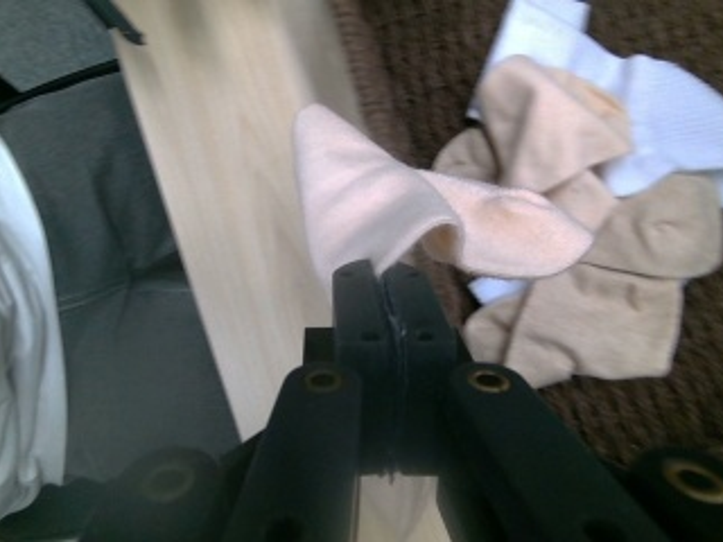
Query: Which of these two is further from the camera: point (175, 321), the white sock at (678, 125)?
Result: point (175, 321)
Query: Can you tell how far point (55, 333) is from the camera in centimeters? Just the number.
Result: 40.0
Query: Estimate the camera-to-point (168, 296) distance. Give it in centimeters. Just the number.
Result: 45.2
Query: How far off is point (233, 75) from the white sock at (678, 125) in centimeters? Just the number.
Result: 27.8
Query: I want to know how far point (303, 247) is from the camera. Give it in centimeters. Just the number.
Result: 33.1
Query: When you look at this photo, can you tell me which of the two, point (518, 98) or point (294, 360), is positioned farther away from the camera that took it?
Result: point (294, 360)
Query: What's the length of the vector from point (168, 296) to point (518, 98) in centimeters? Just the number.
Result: 34.2
